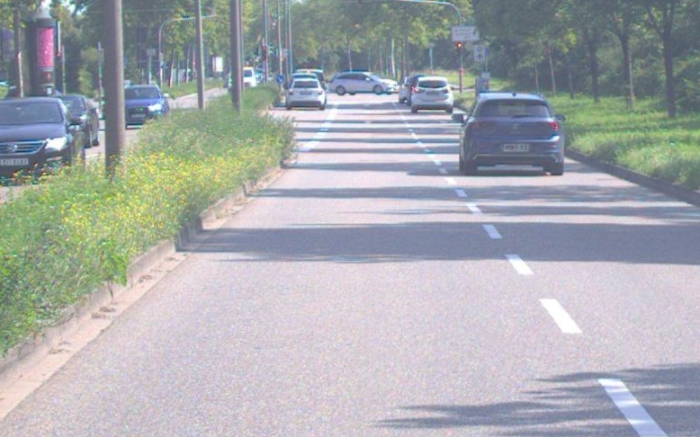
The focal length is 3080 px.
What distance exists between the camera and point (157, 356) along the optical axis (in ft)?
57.9

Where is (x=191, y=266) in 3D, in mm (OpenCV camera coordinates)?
(-1342, 407, 26189)

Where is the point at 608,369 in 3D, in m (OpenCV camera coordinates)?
(1.41, 0.82, 16.84)

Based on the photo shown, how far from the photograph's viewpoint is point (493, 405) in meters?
15.0

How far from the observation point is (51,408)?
1487 centimetres

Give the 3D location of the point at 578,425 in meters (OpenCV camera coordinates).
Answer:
(1.05, 0.94, 14.14)

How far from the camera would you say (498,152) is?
52.7 meters

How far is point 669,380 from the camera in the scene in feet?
53.4

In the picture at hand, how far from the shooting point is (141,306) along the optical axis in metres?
21.5

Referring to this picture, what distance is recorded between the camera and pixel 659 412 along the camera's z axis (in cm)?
1474

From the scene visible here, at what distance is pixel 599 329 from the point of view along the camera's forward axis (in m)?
19.5

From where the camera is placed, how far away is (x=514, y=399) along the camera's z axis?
15276 mm
